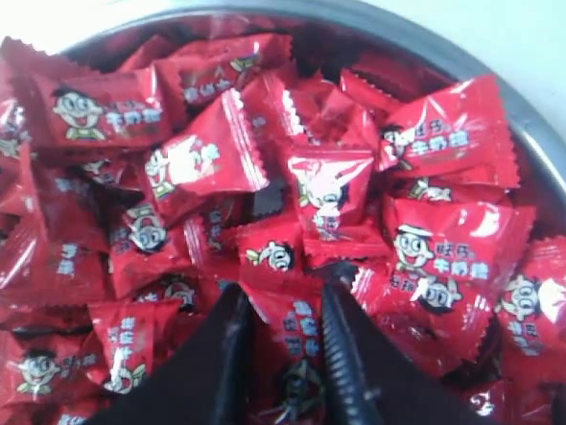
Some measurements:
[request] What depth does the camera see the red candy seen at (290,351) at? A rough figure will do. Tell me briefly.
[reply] 10 cm, roughly.
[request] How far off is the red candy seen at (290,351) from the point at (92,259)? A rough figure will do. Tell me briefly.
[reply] Roughly 9 cm in a straight line.
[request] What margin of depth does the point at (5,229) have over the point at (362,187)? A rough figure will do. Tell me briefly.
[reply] That's about 3 cm.
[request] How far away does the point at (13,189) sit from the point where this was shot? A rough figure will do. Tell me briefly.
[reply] It's roughly 16 cm from the lens.
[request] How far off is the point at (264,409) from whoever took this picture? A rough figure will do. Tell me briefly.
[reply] 10 cm, roughly.
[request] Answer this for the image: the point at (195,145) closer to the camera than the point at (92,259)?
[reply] yes
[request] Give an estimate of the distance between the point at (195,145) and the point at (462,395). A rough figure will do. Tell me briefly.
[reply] Estimated: 11 cm.
